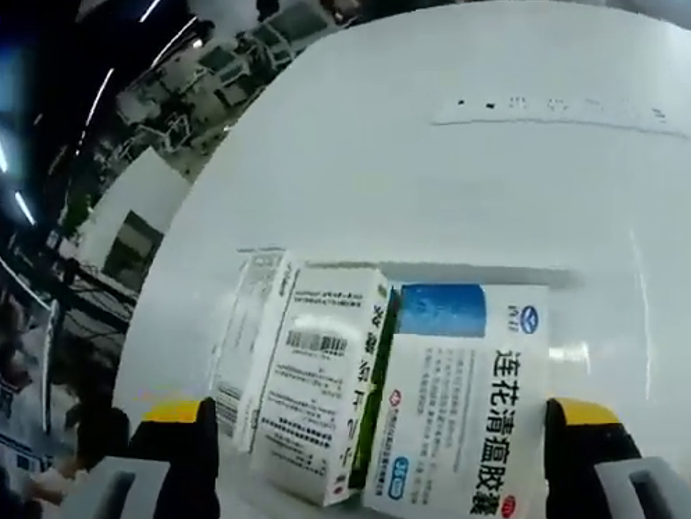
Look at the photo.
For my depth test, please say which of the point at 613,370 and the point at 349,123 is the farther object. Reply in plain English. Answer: That would be the point at 349,123.
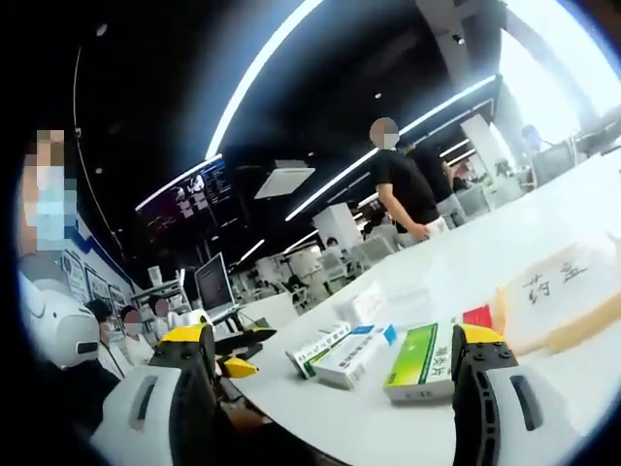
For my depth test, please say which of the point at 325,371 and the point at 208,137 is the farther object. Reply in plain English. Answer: That would be the point at 208,137.
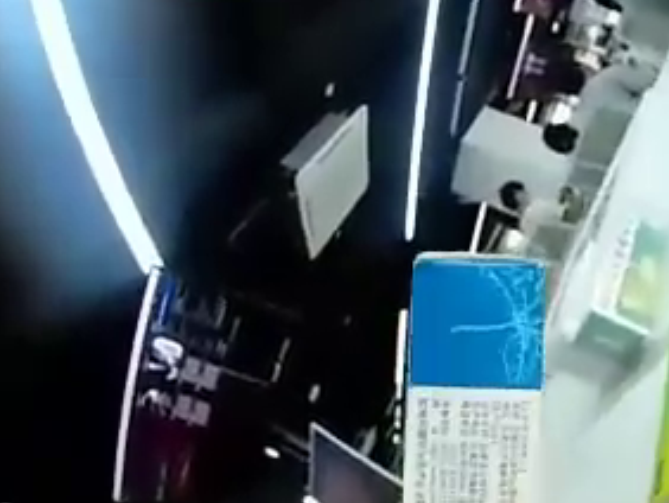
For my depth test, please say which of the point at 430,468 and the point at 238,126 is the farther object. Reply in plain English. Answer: That would be the point at 238,126.
